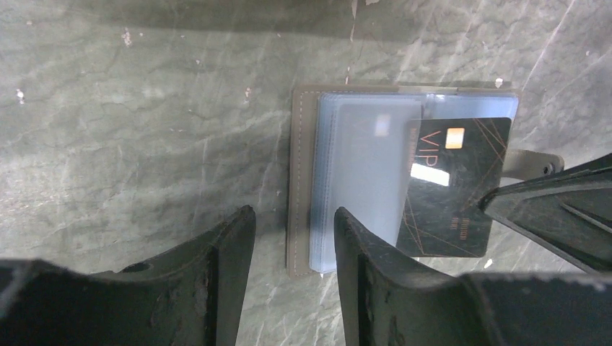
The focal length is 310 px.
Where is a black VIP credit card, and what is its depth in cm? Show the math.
Pixel: (455, 160)
Opposite edges: (408, 182), (490, 190)
Apparent span = √((490 − 408)² + (190 − 182)²) = 82 px
Actual span ≈ 4.6 cm
Distance = focal length × actual span / apparent span = 310 × 4.6 / 82 = 17.4 cm
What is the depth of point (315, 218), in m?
0.164
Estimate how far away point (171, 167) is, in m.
0.129
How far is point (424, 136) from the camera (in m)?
0.165
